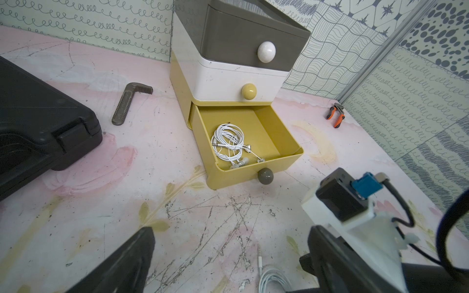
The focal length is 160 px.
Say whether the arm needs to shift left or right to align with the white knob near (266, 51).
right

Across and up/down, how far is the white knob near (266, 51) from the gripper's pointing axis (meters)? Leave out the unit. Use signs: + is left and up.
-0.055, 0.091

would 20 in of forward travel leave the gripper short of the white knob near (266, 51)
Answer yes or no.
no

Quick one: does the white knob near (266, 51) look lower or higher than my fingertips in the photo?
higher

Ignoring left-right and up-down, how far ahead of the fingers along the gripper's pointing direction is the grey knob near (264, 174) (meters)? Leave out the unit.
0.174

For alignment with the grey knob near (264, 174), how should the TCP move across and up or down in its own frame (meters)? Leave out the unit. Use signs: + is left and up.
-0.059, -0.091

